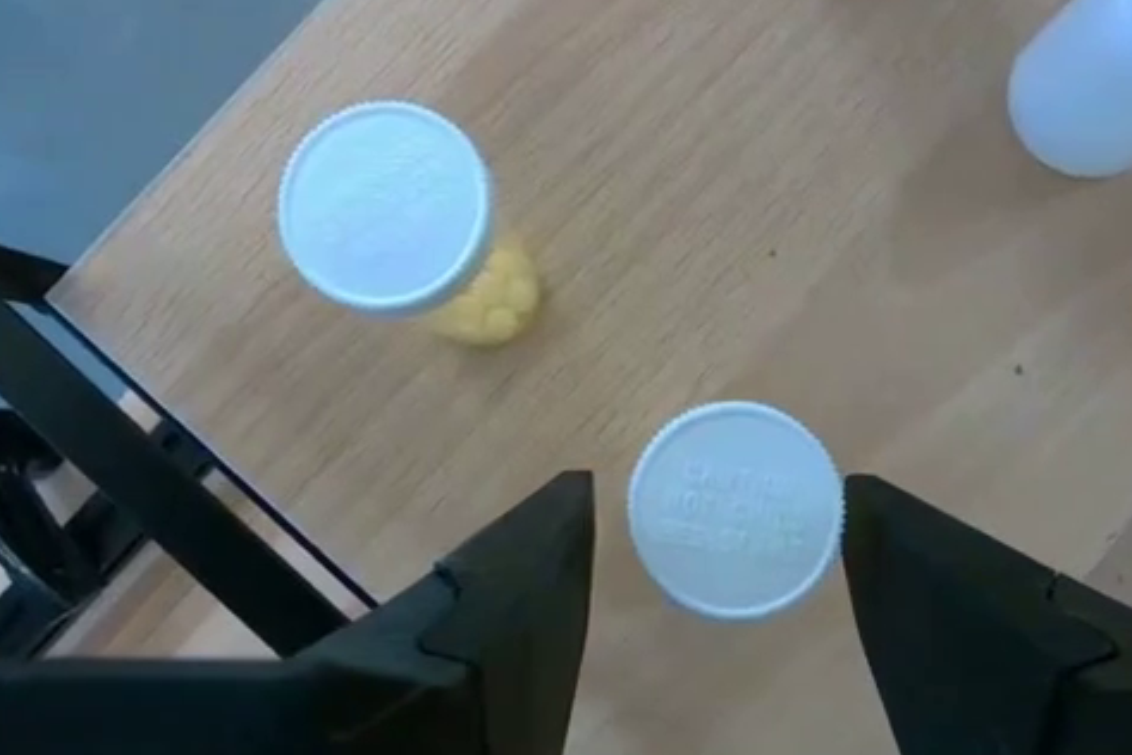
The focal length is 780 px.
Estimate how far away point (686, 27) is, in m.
0.16
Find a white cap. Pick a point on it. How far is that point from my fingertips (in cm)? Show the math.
Where the fingertips would meet: pixel (733, 512), depth ≈ 11.0 cm
White cap: pixel (734, 486), depth ≈ 9.3 cm
Forward = object depth - fingertip depth = 9.3 - 11.0 = -1.7 cm
Right of the fingertips ≈ -0.1 cm
Down from the fingertips ≈ -0.6 cm
Total distance = sqrt(forward^2 + right^2 + down^2) = sqrt((-1.7)^2 + (-0.1)^2 + (-0.6)^2) = 1.8 cm
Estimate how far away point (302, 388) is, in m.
0.15
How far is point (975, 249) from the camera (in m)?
0.16
